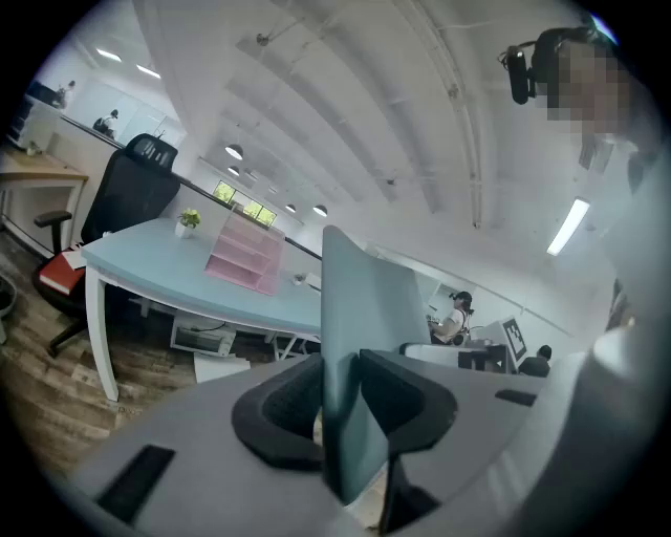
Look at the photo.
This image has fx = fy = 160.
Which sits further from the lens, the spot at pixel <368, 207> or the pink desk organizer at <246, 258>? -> the spot at pixel <368, 207>
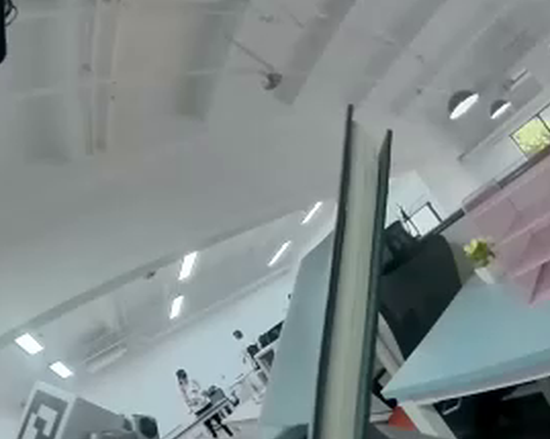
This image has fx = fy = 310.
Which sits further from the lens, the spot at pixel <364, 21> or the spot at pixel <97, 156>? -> the spot at pixel <364, 21>
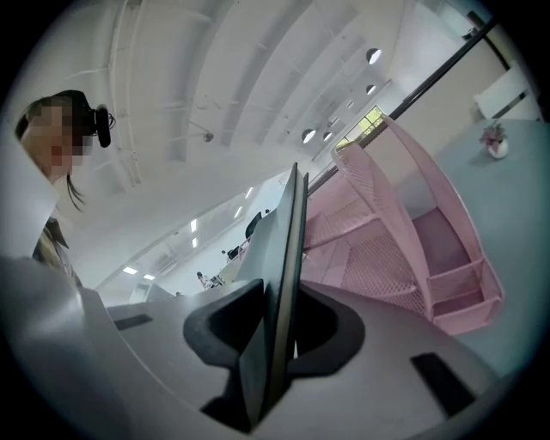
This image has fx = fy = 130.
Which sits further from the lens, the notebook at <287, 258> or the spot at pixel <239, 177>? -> the spot at pixel <239, 177>
